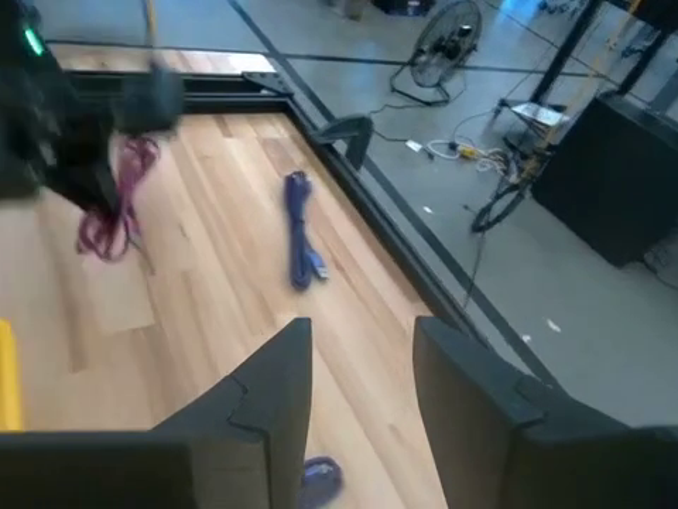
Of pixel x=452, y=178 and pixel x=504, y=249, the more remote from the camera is pixel x=452, y=178.
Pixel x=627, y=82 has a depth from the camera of 2.46m.
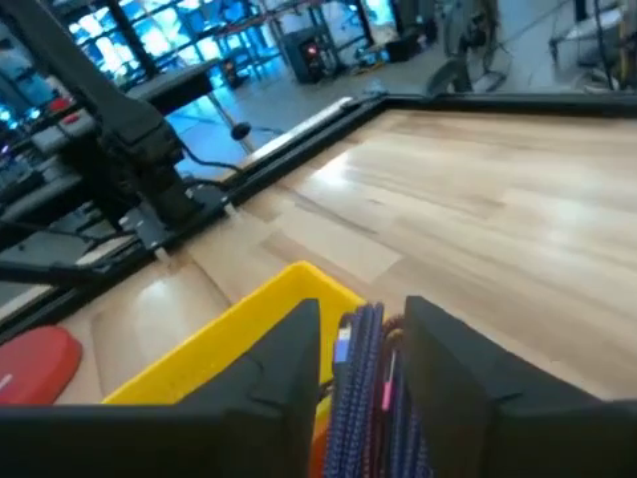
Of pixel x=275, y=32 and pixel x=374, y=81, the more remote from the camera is pixel x=275, y=32.
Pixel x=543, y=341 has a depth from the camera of 0.25m.
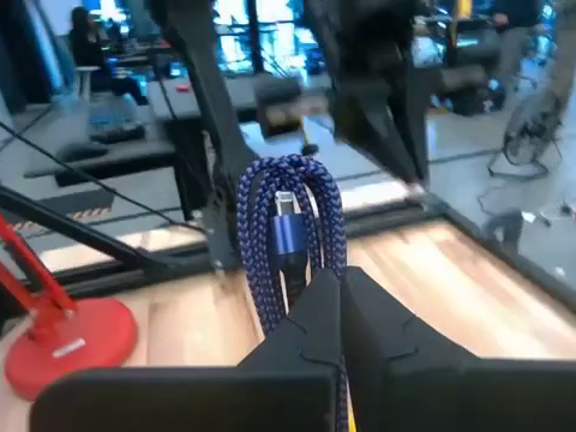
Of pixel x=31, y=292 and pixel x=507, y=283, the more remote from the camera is pixel x=507, y=283.
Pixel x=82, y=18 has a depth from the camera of 3.84m.
